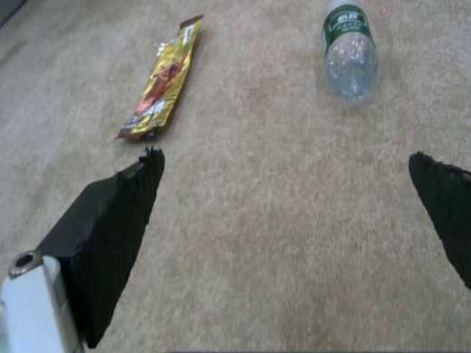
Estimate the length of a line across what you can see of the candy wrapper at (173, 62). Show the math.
Actual size ≈ 20.5 cm
Opposite edges: (138, 138), (195, 16)
Size in the image = sqrt((195 - 138)^2 + (138 - 16)^2) = 135 px
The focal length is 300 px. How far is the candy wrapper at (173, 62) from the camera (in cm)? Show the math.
Distance = focal length * actual size / size in the image = 300 * 20.5 / 135 = 45.6 cm
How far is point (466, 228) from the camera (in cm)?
9.1
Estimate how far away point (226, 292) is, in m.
0.265
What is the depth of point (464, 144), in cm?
28.9
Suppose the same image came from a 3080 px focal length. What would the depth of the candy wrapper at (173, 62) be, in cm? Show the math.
Distance = focal length * actual size / size in the image = 3080 * 20.5 / 135 = 467.7 cm
